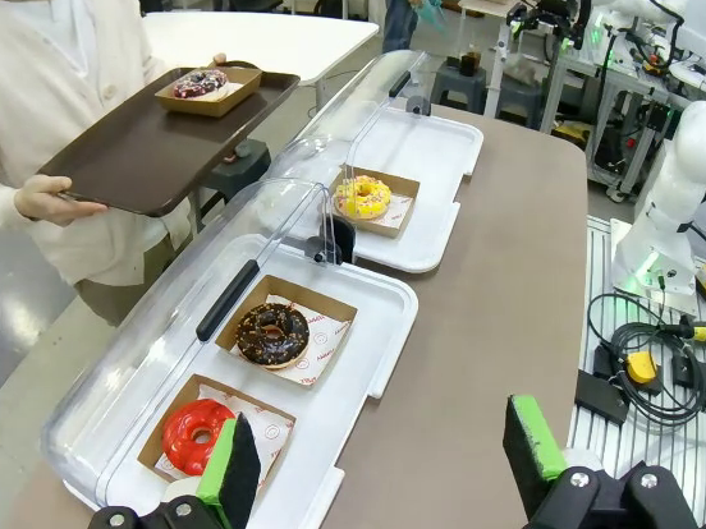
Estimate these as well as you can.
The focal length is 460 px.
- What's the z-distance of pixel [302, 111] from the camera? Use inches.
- About 101.7 inches.
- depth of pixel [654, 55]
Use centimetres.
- About 197.3 centimetres.
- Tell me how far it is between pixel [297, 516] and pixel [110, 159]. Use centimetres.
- About 49.8 centimetres.
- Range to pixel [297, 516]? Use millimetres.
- About 438 millimetres.
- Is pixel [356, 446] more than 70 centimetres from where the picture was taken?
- No.
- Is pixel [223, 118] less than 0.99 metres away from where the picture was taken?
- Yes.
